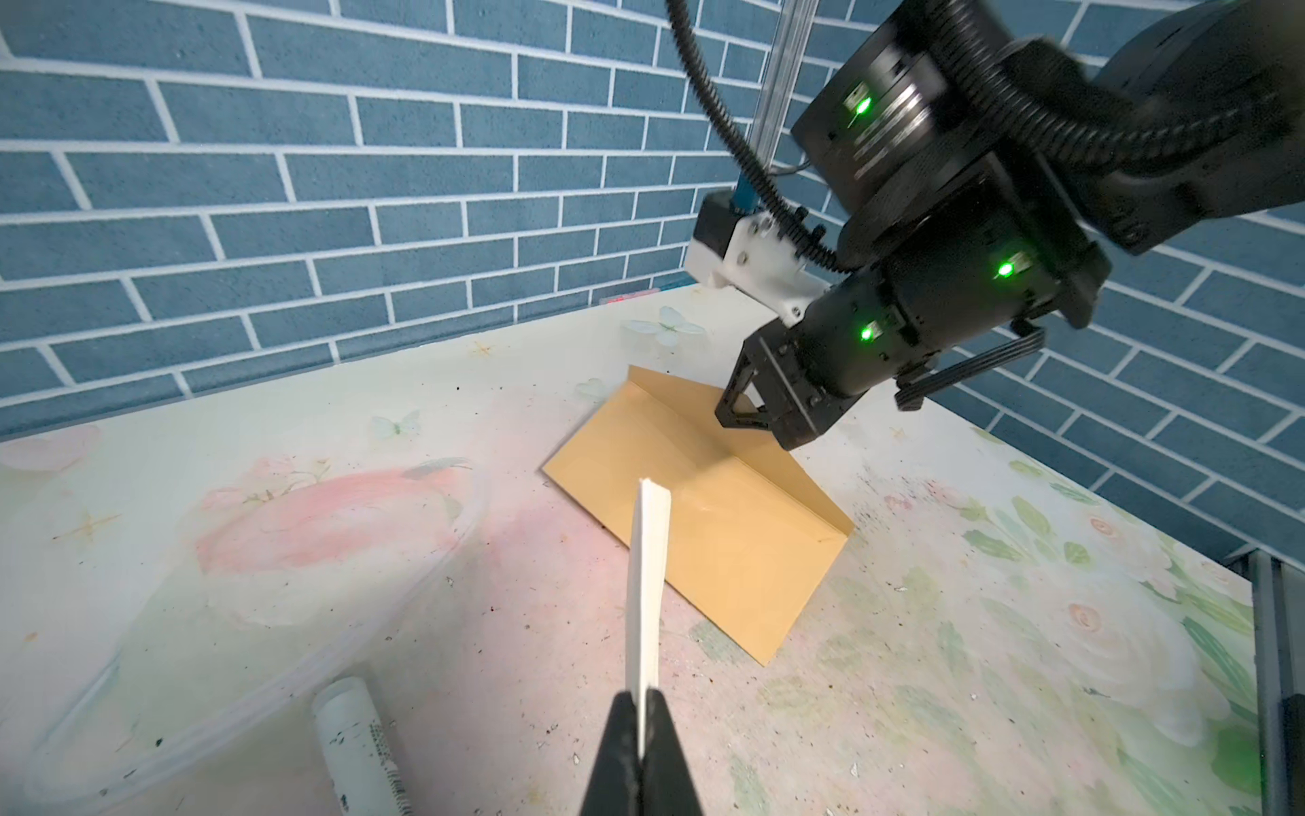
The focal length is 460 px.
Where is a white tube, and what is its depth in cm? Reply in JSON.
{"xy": [353, 748], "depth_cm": 22.0}
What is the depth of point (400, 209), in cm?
46.0
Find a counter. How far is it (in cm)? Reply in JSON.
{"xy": [917, 670], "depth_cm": 32.3}
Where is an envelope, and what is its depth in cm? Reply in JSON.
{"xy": [741, 565], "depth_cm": 34.9}
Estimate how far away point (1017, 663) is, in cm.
34.0
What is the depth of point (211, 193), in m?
0.367
